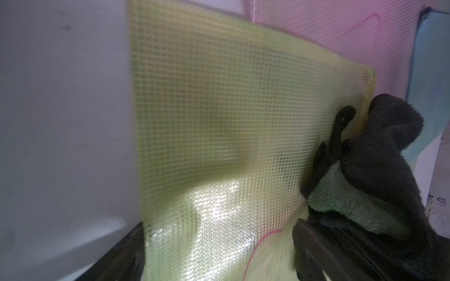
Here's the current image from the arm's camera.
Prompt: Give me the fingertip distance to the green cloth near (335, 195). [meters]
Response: 0.104

